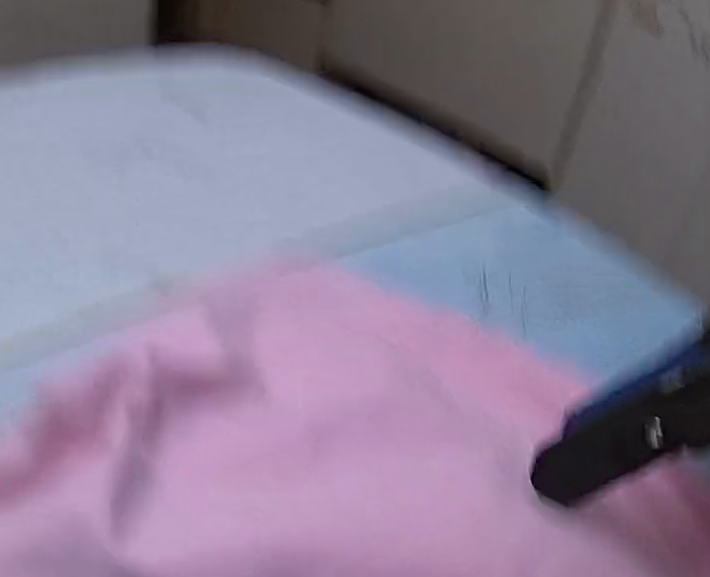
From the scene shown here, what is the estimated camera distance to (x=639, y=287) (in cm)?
40.0

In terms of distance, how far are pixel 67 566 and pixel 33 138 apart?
30.1 centimetres

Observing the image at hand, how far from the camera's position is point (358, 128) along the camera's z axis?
0.49 m

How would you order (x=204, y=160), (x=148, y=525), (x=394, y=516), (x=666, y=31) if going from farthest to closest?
1. (x=666, y=31)
2. (x=204, y=160)
3. (x=394, y=516)
4. (x=148, y=525)

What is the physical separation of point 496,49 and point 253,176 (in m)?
1.87

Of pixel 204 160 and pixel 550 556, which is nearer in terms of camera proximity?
pixel 550 556

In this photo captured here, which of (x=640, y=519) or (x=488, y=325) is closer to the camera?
(x=640, y=519)

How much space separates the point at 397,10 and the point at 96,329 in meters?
2.23

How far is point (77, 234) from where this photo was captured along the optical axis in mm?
318

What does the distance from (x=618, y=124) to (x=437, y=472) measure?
6.065 feet

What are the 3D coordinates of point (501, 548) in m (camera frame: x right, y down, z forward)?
(0.045, 0.075, 0.214)

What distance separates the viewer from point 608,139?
6.264 feet

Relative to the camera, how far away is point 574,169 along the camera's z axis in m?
2.02

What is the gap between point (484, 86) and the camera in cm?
216.1

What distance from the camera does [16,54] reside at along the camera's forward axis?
108.6cm

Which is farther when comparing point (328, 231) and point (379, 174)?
point (379, 174)

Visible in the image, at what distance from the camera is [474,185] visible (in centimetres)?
45.5

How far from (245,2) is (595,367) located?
2.79m

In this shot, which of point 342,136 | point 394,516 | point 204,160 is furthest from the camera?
point 342,136

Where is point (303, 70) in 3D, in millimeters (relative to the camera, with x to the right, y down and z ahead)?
(-165, -804, 2701)

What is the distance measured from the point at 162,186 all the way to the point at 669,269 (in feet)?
5.80

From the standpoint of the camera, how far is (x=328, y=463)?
0.22 meters

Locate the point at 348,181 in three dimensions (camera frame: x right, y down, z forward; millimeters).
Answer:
(-3, -60, 418)
